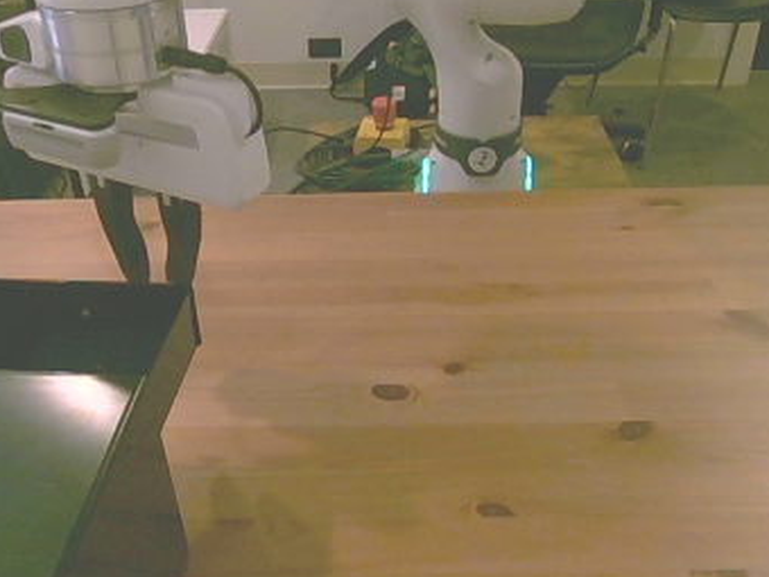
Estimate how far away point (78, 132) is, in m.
0.591
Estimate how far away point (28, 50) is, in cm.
55.3
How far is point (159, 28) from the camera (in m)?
0.526
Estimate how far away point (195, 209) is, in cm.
60.6
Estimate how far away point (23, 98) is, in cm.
60.2
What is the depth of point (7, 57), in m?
0.570
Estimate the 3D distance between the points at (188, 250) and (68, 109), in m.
0.122
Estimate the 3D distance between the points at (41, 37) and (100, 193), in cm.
12.4
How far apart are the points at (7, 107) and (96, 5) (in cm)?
14.5
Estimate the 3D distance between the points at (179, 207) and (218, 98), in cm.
9.4
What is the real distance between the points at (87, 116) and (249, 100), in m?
0.129
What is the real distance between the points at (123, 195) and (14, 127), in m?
0.088
